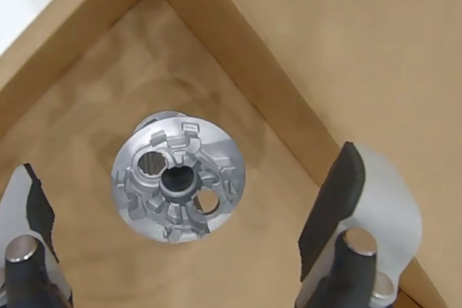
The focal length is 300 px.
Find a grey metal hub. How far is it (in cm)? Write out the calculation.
Location: (163, 187)
Opposite edges: (141, 233), (214, 123)
Apparent span = sqrt((214 - 141)^2 + (233 - 123)^2) = 132 px
Physical span: about 5.7 cm
Depth = focal length * physical span / apparent span = 300 * 5.7 / 132 = 13.0 cm
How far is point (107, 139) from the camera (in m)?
0.185
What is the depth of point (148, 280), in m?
0.219
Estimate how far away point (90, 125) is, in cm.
18.0
